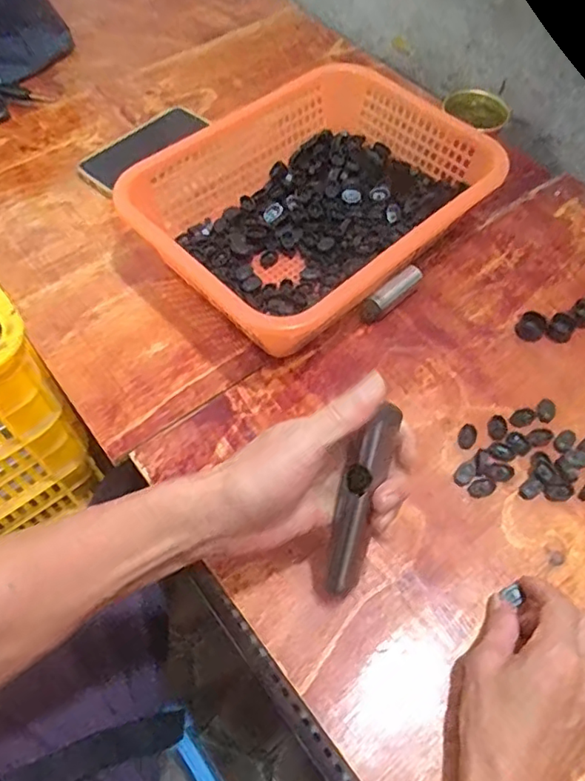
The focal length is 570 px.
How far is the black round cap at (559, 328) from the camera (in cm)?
55.8
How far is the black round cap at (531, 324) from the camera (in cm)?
55.5
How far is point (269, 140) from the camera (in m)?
0.543
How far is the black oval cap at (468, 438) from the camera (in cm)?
50.4
